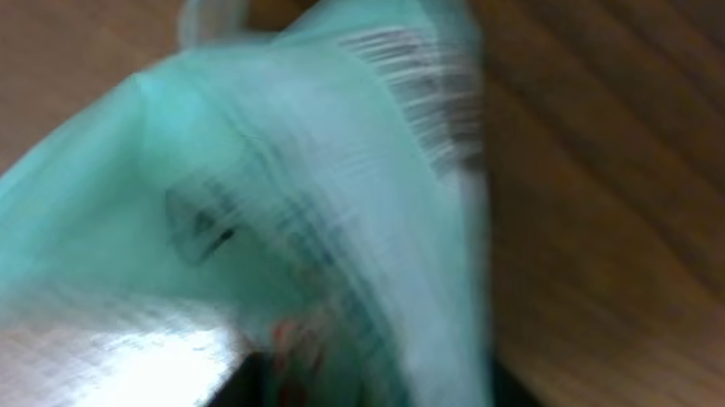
Question: Length of the straight line joining point <622, 34> and point <408, 50> (cm)?
Answer: 4.4

Question: At what distance from the camera does point <681, 345> appear (cm)?
Answer: 11.0

Question: Can you measure point <29, 134> to point <117, 216> (cm)?
Answer: 2.3

Question: Depth to point <29, 134>, please. (in cm)
Answer: 9.4

Question: How far off is point <622, 34> from whoever took this picture (cm)?
Answer: 10.0

Question: Please estimate how far point <681, 345> lies from point <81, 217>. (in cm)
Answer: 13.0

Question: What's the camera's distance to point <655, 22> (cm)?
Answer: 10.1

